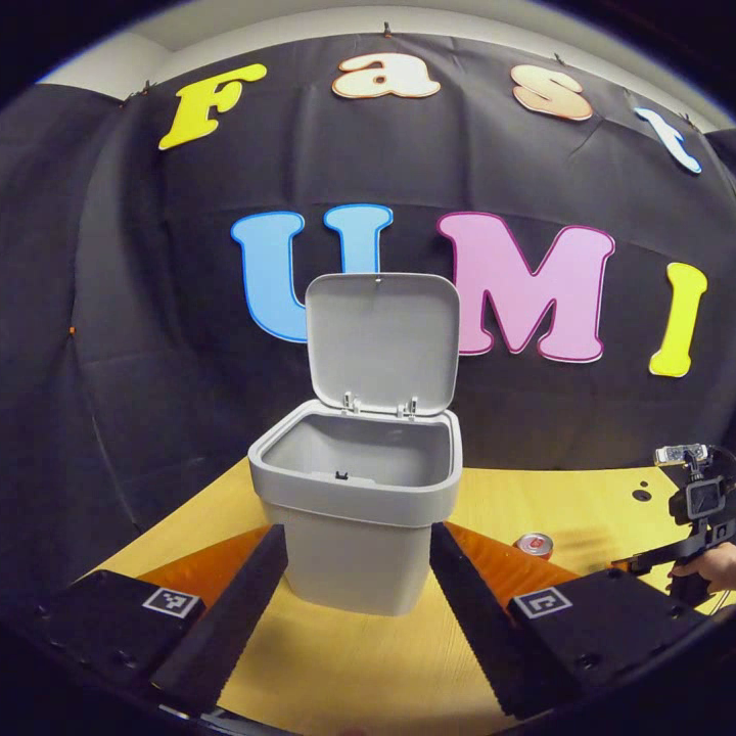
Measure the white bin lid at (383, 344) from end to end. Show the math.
Real size ≈ 19.6 cm
Opposite edges: (307, 344), (458, 344)
Apparent size = 458 − 307 = 151 px
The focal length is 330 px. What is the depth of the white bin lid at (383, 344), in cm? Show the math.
Depth = focal length × real size / apparent size = 330 × 19.6 / 151 = 42.8 cm
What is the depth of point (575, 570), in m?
0.39
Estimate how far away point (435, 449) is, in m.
0.44
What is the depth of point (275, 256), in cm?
58.4
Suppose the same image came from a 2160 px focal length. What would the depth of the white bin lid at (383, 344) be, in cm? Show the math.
Depth = focal length × real size / apparent size = 2160 × 19.6 / 151 = 280.4 cm
